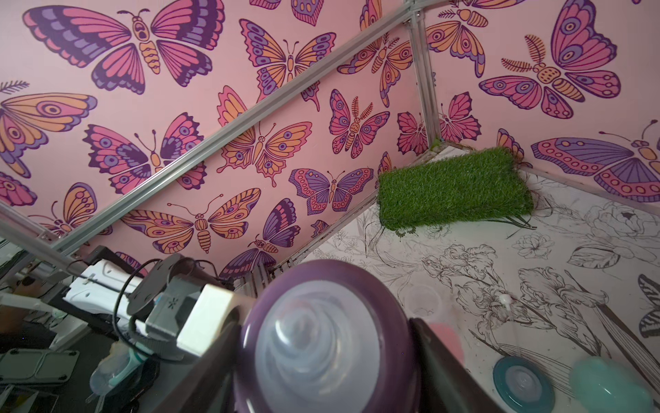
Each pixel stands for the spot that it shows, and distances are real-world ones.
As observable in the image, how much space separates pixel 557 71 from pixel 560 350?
465mm

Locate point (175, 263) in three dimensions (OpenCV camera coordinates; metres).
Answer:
(-0.132, 0.050, 0.205)

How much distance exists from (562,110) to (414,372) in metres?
0.651

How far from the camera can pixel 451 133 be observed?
0.769 m

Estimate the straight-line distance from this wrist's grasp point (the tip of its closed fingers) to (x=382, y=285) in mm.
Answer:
30

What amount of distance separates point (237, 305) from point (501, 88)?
2.321 ft

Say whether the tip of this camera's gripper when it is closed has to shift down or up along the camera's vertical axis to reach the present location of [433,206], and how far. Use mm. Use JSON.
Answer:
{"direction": "up", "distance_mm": 41}

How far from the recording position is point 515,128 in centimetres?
58.0

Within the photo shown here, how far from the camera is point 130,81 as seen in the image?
18.41 inches

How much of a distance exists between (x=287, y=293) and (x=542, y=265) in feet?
1.802

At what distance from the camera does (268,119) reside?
59.8cm

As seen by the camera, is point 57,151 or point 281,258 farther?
point 281,258

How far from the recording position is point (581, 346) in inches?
13.56

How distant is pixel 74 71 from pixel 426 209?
30.58 inches

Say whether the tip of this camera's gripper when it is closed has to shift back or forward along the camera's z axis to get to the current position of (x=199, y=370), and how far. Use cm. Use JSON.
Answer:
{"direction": "back", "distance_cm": 2.6}

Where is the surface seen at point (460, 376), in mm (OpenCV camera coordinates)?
(39, 46, 66)

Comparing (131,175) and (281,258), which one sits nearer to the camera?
(131,175)

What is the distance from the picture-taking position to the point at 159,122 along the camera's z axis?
1.685ft

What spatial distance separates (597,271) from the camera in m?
0.393

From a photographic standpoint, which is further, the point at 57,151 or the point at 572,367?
the point at 57,151

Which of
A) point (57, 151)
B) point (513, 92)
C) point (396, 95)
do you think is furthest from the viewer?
point (396, 95)

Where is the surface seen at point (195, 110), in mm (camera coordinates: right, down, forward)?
(-293, -196, 529)

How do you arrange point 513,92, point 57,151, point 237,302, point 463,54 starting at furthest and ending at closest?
point 463,54 → point 513,92 → point 57,151 → point 237,302

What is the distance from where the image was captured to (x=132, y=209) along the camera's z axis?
22.10 inches

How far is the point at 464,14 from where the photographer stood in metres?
0.529

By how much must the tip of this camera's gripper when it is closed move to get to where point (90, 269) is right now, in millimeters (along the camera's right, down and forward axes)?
(-328, 38, 230)

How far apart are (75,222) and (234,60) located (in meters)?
0.501
